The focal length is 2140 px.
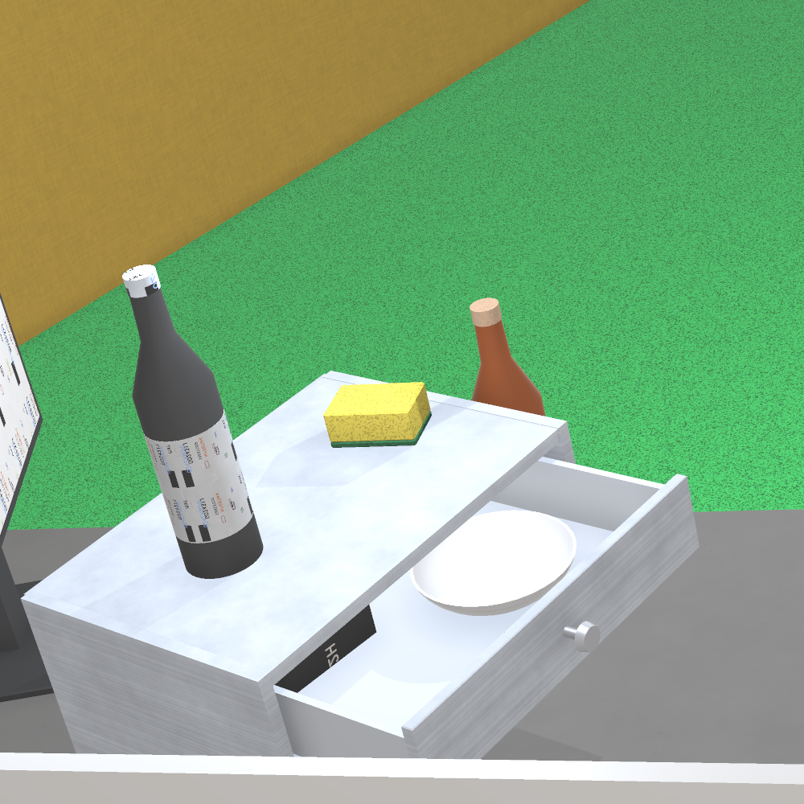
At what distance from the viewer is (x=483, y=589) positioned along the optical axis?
2.05m

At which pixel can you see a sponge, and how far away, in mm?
[378,415], 2122 mm

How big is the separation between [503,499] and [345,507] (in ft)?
0.66

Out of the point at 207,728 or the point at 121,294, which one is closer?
the point at 207,728

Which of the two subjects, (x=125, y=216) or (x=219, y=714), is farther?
(x=125, y=216)

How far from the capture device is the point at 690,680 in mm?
2054

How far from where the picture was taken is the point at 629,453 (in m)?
3.96

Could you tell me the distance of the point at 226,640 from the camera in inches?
74.66

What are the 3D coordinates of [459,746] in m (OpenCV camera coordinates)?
(0.048, 0.290, 1.805)

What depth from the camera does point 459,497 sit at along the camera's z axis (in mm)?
2024

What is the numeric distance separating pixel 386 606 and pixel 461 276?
275.7 cm

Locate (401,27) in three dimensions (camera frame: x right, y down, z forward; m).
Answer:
(-0.001, -0.991, 5.678)

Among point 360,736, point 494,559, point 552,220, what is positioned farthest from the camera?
point 552,220

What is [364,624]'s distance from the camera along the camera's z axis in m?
2.02

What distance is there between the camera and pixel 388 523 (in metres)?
2.01

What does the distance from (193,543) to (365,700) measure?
0.21 m

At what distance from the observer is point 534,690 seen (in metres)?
1.87

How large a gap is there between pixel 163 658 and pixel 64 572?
0.20 metres
